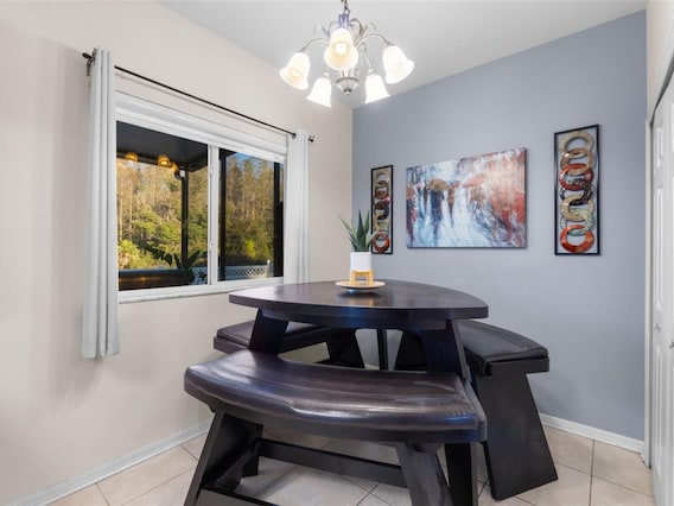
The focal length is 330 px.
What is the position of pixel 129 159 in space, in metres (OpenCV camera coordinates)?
(-1.27, -0.57, 2.03)

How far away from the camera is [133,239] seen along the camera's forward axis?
204 cm

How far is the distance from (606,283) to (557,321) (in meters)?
0.40

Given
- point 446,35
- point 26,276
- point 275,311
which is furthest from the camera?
point 446,35

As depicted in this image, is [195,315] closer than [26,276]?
No

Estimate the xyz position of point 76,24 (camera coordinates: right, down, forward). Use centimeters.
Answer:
(-137, -120, 173)

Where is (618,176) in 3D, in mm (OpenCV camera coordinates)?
(1824, -496, 2099)

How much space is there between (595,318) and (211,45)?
3.25 meters

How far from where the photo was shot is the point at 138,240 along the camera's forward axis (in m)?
2.07

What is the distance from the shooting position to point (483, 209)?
265cm

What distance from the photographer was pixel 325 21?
87.0 inches

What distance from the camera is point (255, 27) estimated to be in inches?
90.1

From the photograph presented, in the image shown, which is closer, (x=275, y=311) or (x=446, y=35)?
(x=275, y=311)

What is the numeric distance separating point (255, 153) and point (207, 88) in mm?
577

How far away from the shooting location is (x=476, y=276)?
8.90ft

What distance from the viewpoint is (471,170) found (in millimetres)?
2711

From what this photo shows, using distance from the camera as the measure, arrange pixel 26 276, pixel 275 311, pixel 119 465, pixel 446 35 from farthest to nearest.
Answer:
pixel 446 35
pixel 119 465
pixel 26 276
pixel 275 311

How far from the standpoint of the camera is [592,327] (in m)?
2.19

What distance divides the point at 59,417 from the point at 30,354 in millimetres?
364

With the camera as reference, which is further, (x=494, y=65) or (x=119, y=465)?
(x=494, y=65)

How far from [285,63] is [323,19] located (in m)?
0.65

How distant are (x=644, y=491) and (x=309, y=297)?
2018 mm

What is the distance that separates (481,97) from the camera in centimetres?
268
